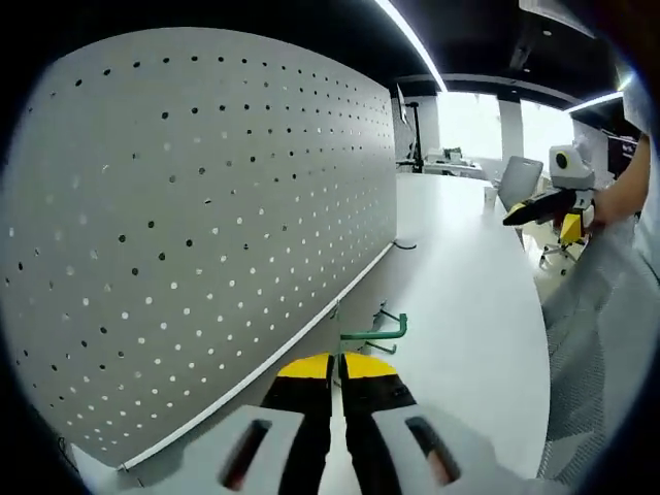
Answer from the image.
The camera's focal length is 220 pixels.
estimated 3D distance, pixel <178, 289> to the white pegboard mounting plate at <206, 227> = 5.6 centimetres
depth reading for pixel <149, 248> = 11.7 centimetres
Euclidean pixel <413, 355>–pixel <173, 370> = 26.5 centimetres
